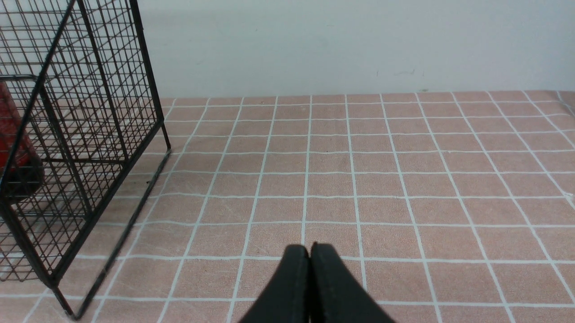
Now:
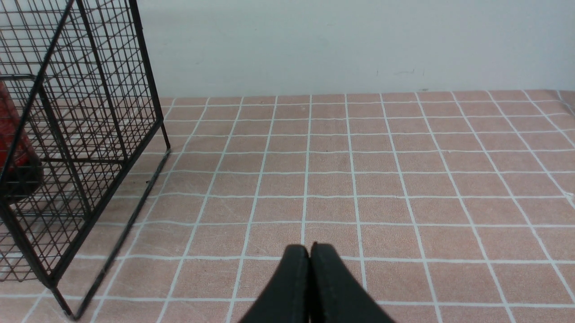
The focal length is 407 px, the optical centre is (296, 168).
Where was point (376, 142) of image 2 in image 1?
[376, 143]
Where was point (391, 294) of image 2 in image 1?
[391, 294]
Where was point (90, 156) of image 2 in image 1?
[91, 156]
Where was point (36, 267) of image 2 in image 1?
[37, 267]
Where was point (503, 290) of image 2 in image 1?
[502, 290]
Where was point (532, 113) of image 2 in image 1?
[531, 113]
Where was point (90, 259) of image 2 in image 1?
[91, 259]
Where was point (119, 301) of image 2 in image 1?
[120, 301]
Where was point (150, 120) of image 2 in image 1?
[150, 120]
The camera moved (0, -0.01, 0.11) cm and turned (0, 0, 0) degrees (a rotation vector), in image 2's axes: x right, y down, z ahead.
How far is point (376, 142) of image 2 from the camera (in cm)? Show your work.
In image 1: (376, 143)
Lens distortion: small
Corrected for the turn = (376, 143) rotated by (0, 0, 0) degrees = (376, 143)
Parallax in y = 143 - 142 = 1 px, too small to triangulate
Depth by eye ≈ 50.2 cm
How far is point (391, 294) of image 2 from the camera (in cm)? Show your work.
In image 1: (391, 294)
Lens distortion: small
Corrected for the turn = (391, 294) rotated by (0, 0, 0) degrees = (391, 294)
Parallax in x = 391 - 391 = 0 px, too small to triangulate
Depth by eye ≈ 31.9 cm
